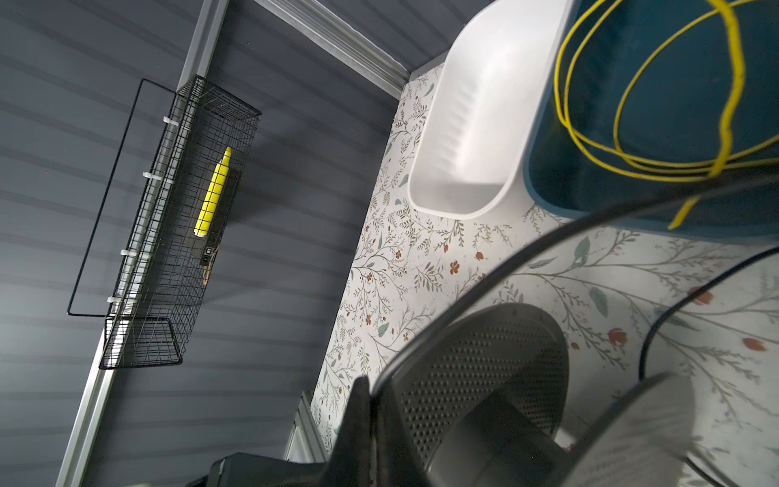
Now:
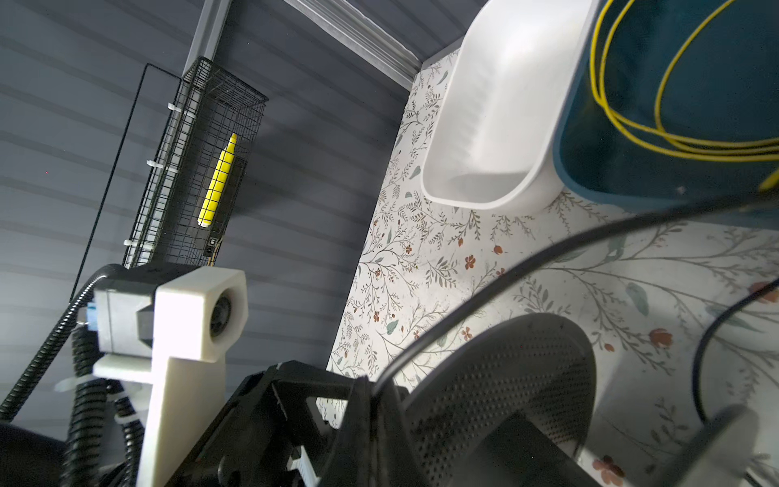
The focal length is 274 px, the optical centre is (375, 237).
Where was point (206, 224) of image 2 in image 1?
[202, 234]
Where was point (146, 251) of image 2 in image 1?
[143, 260]
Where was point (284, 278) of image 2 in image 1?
[279, 283]
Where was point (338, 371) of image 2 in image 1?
[332, 373]
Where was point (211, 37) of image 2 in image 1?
[205, 51]
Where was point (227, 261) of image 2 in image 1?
[223, 269]
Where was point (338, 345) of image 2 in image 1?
[332, 348]
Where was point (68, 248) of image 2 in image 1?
[65, 259]
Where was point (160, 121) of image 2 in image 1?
[155, 134]
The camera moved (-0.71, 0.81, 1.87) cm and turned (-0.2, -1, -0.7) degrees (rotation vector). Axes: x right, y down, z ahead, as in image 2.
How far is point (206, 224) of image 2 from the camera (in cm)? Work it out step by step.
Match in image 1: (202, 234)
Lens distortion: small
Without the rotation = (202, 234) rotated by (0.2, 1, 0.7) degrees = (209, 231)
Shift in y = 231 - 224 = 7 px, too small to triangulate
Estimated depth ~ 36.5 cm
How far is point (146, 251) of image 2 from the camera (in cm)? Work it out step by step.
Match in image 1: (143, 260)
Lens distortion: small
Without the rotation = (143, 260) rotated by (0.2, 1, 0.7) degrees = (151, 256)
Shift in x = 151 - 146 = 5 px, too small to triangulate
Estimated depth ~ 44.6 cm
